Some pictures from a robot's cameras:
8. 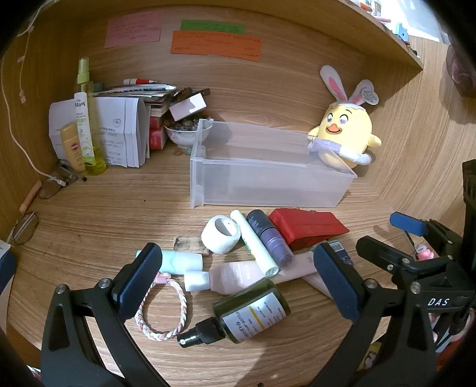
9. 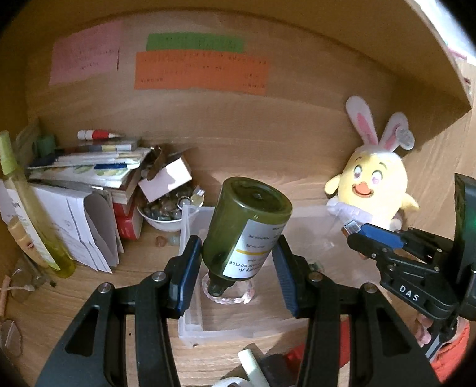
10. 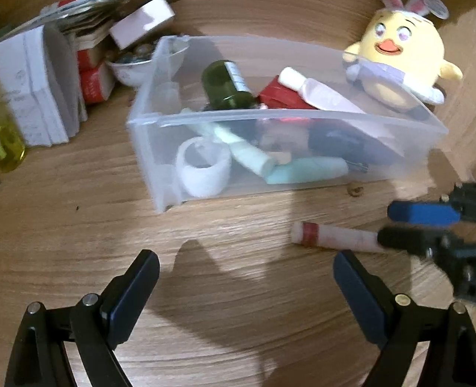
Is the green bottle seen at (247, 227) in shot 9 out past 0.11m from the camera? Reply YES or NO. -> NO
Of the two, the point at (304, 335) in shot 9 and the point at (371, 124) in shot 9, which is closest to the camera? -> point at (304, 335) in shot 9
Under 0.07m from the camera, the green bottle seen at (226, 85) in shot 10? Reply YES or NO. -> NO
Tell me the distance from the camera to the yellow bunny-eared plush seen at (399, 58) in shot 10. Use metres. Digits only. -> 0.218
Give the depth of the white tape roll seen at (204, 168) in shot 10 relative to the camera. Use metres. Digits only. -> 0.133
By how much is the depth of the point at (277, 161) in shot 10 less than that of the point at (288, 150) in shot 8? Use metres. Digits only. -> 0.243
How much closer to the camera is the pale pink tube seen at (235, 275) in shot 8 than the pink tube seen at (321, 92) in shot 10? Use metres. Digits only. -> 0.038
